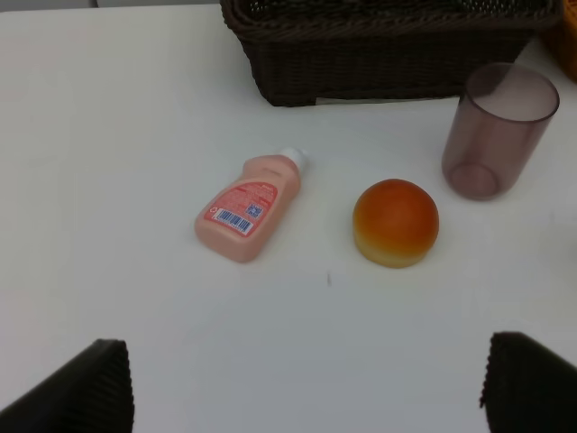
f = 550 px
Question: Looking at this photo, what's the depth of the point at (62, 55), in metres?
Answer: 0.613

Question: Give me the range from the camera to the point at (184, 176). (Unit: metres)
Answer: 0.498

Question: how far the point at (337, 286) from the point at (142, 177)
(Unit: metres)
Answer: 0.204

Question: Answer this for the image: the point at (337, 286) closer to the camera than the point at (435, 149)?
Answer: Yep.

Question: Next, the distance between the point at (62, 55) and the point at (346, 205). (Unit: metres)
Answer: 0.369

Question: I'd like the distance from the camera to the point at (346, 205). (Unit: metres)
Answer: 0.480

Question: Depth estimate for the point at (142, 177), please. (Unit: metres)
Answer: 0.496

